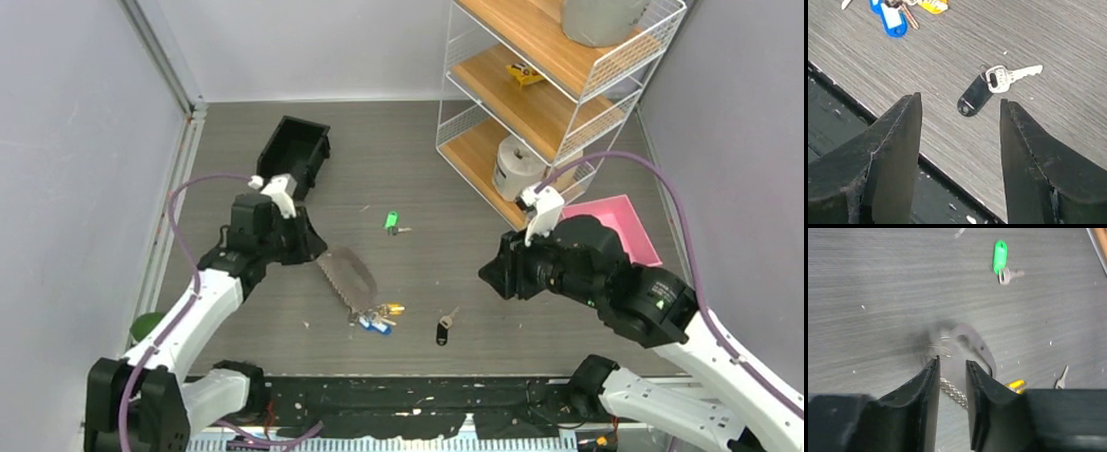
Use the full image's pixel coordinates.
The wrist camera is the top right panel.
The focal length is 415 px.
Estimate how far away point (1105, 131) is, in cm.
35.4
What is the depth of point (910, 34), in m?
0.421
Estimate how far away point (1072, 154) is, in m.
0.094
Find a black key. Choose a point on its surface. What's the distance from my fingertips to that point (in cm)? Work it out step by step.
Where the fingertips would meet: pixel (957, 110), depth ≈ 14.9 cm
Black key: pixel (975, 94), depth ≈ 39.0 cm
Ahead = object depth − fingertip depth = 39.0 − 14.9 = 24.1 cm
Right of the fingertips ≈ 1.2 cm
Down from the fingertips ≈ 1.5 cm
Total distance = √(ahead² + right² + down²) = √(24.1² + 1.2² + 1.5²) = 24.2 cm
